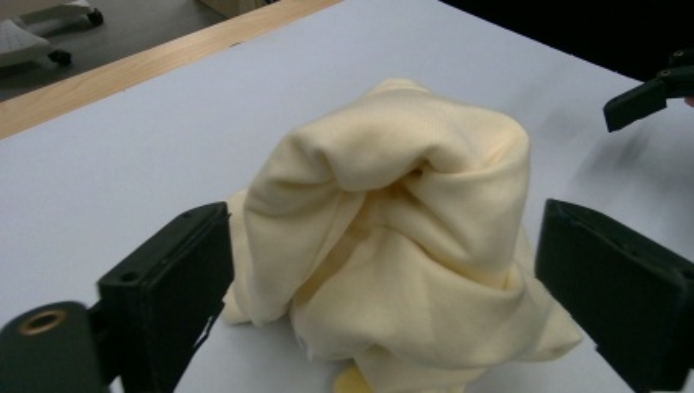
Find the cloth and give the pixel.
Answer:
(393, 221)

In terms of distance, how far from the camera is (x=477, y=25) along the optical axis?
450mm

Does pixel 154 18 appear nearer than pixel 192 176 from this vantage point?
No

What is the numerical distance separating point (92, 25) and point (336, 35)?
1.749 m

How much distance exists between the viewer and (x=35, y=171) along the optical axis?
273 mm

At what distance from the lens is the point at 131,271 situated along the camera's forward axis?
62mm

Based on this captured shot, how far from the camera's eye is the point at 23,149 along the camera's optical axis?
286mm

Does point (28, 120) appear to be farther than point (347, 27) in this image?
No

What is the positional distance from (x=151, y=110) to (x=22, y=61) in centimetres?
147.9

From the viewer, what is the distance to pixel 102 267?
224mm

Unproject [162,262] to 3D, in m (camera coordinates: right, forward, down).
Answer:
(-0.034, 0.066, 0.013)

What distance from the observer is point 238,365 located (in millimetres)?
190

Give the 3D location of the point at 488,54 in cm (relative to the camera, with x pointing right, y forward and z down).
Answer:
(16.4, 40.5, -16.2)

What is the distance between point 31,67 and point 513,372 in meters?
1.866

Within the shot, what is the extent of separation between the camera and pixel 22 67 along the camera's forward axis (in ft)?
4.496

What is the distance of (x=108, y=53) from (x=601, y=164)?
1766 millimetres

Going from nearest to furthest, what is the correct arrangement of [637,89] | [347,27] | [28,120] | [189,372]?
[189,372]
[637,89]
[28,120]
[347,27]

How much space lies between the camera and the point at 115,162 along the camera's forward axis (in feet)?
0.922
